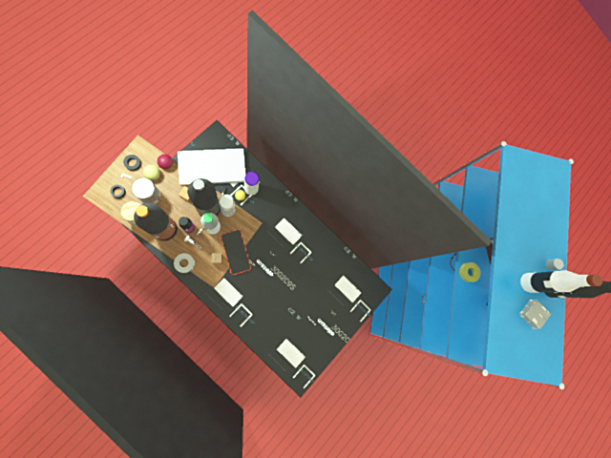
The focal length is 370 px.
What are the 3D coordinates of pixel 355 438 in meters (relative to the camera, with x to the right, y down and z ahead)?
(0.272, 1.138, 1.991)

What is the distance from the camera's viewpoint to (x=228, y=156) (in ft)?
4.643

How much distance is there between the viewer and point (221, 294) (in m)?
1.347

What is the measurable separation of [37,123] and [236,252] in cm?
152.0

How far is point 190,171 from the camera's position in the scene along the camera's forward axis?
138.2 cm

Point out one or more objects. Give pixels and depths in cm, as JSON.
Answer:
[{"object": "box", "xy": [212, 166], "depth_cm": 139.8}, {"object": "can", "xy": [251, 182], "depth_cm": 130.0}]

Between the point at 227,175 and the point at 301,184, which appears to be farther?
the point at 301,184

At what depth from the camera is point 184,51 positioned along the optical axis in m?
2.217

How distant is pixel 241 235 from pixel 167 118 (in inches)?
44.92

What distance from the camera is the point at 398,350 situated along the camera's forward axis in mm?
2110

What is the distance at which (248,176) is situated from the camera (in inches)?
51.27

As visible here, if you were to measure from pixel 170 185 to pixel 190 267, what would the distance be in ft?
1.062

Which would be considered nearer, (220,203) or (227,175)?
(220,203)

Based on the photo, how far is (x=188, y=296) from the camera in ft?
6.497

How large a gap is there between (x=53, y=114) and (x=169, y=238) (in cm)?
133.0

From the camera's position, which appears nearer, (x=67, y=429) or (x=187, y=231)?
(x=187, y=231)

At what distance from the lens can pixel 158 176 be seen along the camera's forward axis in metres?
1.354

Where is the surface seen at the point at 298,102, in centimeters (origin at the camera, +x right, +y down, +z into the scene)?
(-2.5, -43.8, 126.9)
